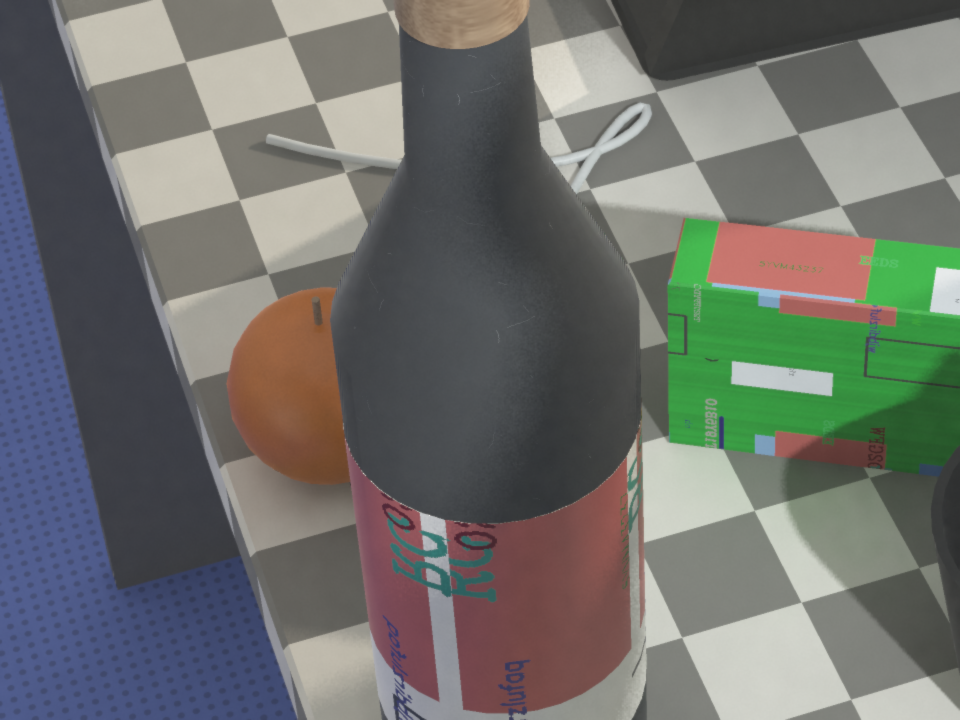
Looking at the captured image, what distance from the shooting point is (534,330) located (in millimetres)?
691

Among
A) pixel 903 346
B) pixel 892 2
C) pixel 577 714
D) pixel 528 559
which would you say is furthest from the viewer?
pixel 892 2

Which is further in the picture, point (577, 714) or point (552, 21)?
point (552, 21)

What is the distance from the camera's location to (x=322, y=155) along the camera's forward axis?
1.035 metres

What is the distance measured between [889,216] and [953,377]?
0.126 metres

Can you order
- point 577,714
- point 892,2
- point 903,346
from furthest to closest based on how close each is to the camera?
point 892,2 → point 903,346 → point 577,714

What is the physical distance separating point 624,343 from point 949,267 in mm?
202

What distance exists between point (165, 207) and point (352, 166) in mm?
67

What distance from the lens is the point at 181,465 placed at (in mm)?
1750

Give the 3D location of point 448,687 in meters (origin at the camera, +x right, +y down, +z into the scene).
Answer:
(-0.008, 0.086, 0.780)

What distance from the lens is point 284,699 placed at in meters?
1.749

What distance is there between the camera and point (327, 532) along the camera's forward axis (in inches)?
36.26

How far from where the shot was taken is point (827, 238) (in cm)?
89.4

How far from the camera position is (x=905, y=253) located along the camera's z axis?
0.888 metres

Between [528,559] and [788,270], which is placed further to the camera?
[788,270]

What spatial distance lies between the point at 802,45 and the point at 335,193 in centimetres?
17.7

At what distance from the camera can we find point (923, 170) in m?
1.017

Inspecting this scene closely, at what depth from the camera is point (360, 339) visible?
2.320ft

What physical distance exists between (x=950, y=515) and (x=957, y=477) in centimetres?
1.1

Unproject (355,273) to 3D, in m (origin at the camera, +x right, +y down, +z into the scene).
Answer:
(-0.030, -0.021, 0.711)

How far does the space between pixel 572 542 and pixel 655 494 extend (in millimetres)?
188

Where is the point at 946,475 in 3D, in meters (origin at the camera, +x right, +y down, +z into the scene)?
(0.130, 0.032, 0.824)

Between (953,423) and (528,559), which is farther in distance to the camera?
(953,423)
